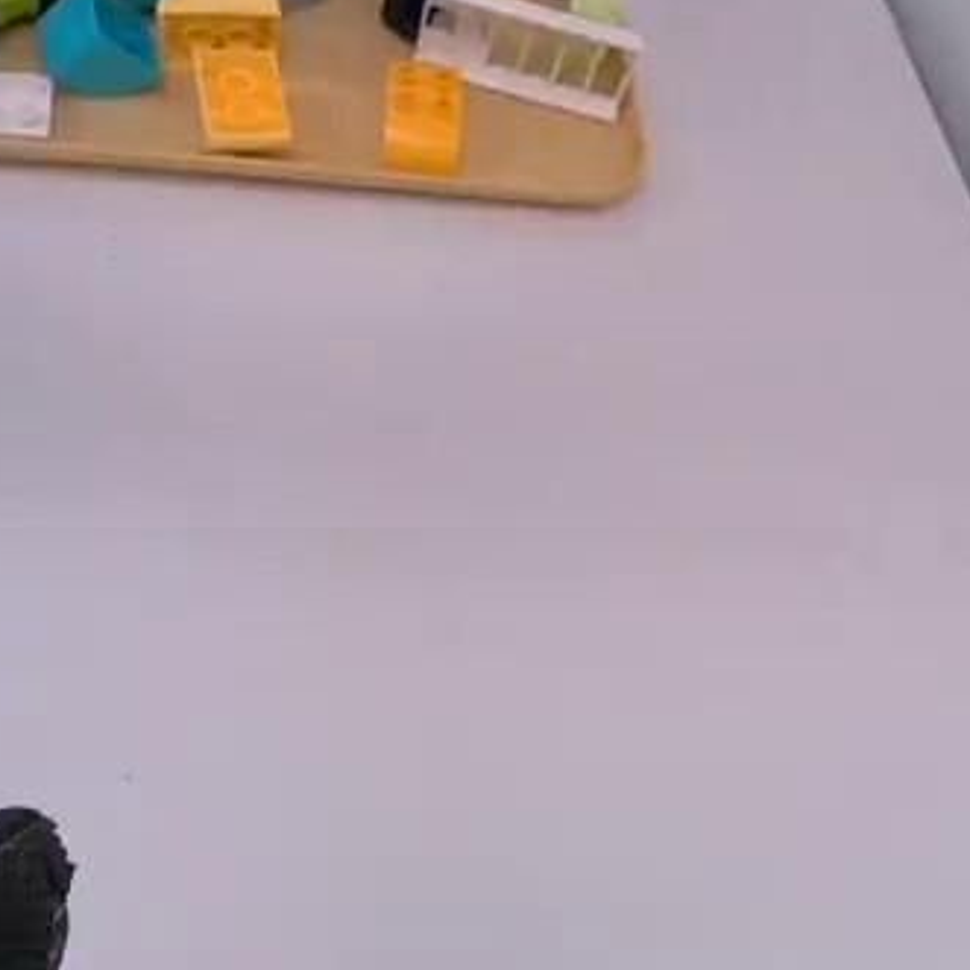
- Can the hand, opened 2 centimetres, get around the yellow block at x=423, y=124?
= No.
